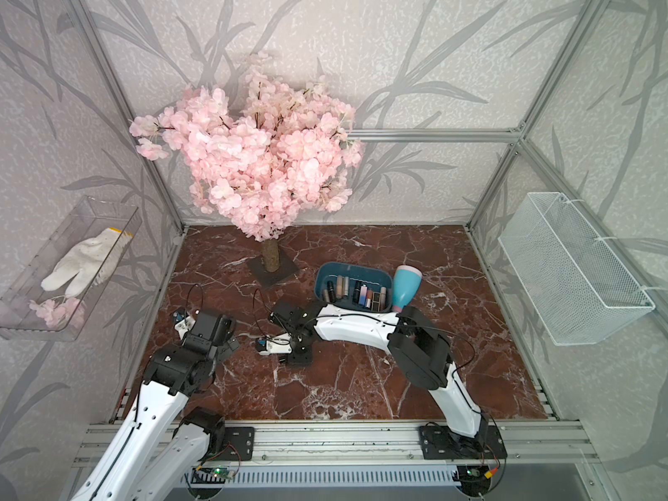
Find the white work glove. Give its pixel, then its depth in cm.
(89, 262), 68.6 cm
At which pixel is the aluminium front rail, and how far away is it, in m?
(280, 444), 0.762 m
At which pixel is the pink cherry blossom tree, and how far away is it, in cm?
(289, 150), 67.5 cm
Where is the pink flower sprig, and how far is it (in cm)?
(64, 313), 60.9 cm
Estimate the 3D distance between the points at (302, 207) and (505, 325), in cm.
74.5
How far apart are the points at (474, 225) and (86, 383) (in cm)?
138.5
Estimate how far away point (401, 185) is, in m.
1.145
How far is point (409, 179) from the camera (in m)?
1.125
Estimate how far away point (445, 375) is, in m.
0.557
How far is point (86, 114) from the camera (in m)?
0.776
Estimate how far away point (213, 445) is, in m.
0.661
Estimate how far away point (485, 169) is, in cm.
108.5
